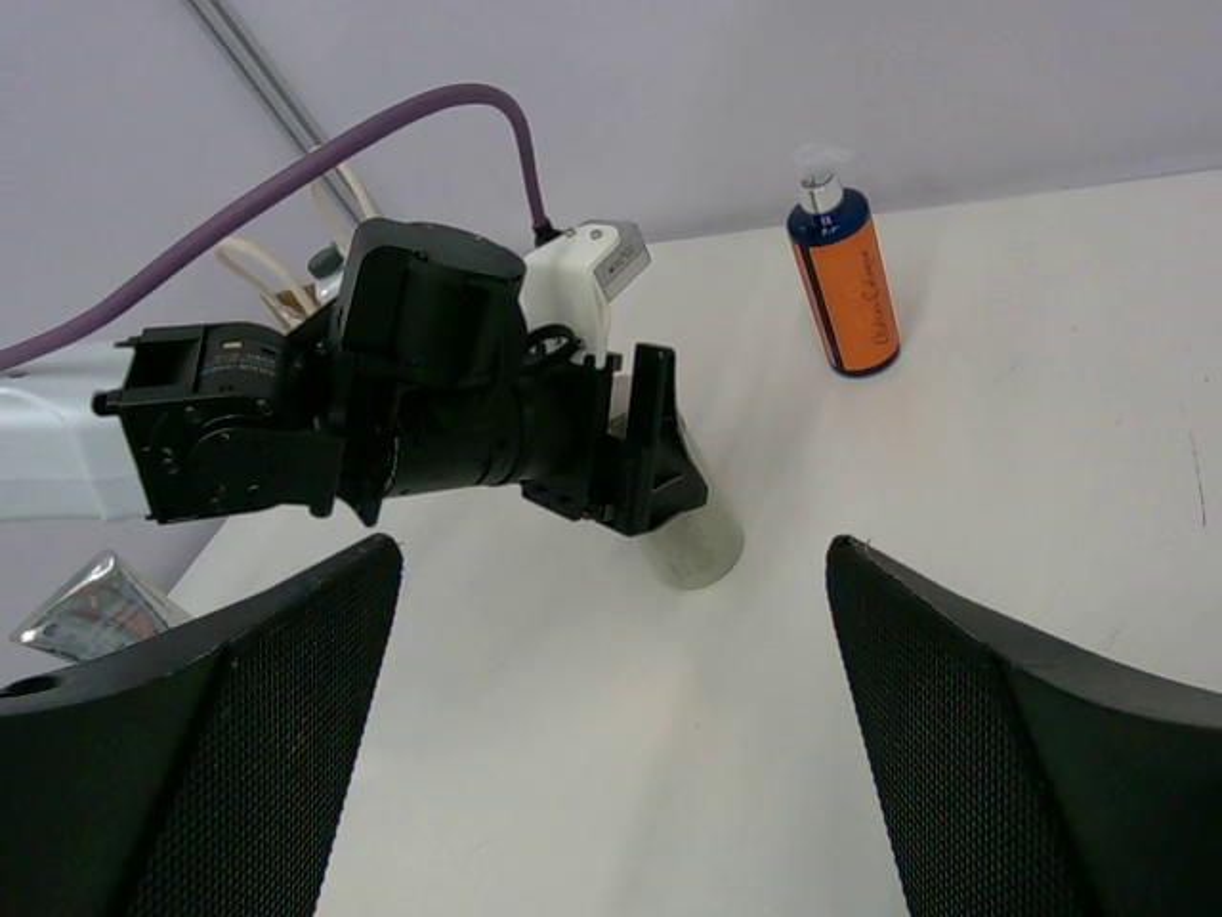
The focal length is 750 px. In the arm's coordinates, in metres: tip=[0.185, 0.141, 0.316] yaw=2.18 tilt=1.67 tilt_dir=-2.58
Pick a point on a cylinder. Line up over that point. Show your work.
Cylinder: at (697, 545)
Going straight down, the gripper lands: below the image
Gap right in the image ≈ -0.067 m
Gap up in the image ≈ 0.217 m
Image right, in the arm's axes = (cos(yaw), sin(yaw)) = (cos(2.18), sin(2.18)) = (-0.572, 0.820)
Image up, in the arm's axes = (-sin(yaw), cos(yaw)) = (-0.820, -0.572)
Move = gap right × image right + gap up × image up = -0.067 × (-0.572, 0.820) + 0.217 × (-0.820, -0.572) = (-0.140, -0.179) m
New position = tip + move = (0.185, 0.141) + (-0.140, -0.179) = (0.045, -0.038) m
Distance to move = √((-0.140)² + (-0.179)²) = 0.227 m
Lined up already (within 0.02 m)? 0.227 ≥ 0.02, so no
